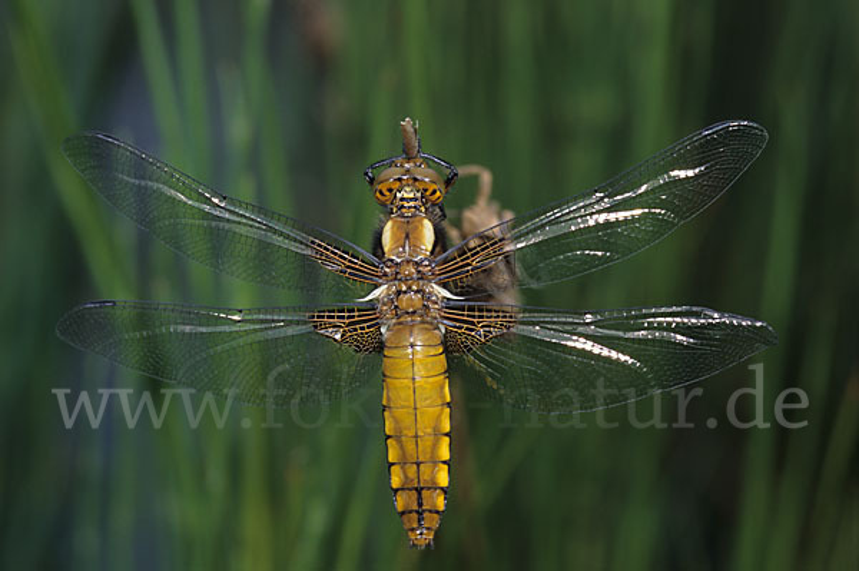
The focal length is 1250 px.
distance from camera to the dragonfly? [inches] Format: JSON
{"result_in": 4.9}
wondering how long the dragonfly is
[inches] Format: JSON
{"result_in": 2.9}
